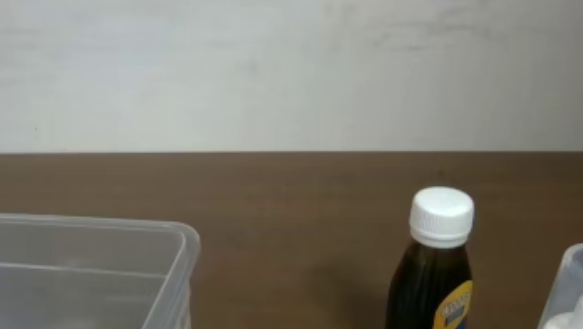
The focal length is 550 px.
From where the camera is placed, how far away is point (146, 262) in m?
0.297

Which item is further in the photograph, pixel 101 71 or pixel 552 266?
pixel 101 71

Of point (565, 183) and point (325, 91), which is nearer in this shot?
point (565, 183)

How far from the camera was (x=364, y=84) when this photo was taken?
23.77 inches

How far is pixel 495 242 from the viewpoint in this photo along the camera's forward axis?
1.490ft

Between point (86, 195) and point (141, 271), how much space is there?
27.3 cm

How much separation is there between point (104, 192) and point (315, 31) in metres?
0.275

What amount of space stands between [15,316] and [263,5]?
1.273 ft

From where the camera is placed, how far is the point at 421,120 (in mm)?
616

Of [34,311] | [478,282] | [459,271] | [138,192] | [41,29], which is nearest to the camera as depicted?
[459,271]

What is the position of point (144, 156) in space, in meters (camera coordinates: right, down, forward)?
(-0.173, -0.009, 0.629)

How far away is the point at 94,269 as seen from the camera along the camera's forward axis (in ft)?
0.999

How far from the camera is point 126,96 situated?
61.8cm

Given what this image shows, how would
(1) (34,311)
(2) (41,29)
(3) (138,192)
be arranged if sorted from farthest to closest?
1. (2) (41,29)
2. (3) (138,192)
3. (1) (34,311)

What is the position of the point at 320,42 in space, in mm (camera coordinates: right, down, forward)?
(29, -126, 587)

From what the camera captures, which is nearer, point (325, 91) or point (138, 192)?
point (138, 192)

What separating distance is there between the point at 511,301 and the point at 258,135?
0.336m

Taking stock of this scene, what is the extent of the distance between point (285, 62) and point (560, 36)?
10.70 inches

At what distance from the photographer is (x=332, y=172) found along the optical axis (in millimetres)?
581

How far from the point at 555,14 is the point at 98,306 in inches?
19.86

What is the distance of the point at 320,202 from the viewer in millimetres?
522

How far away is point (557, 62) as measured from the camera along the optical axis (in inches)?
23.07

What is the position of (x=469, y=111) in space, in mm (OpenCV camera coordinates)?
(188, -55, 610)
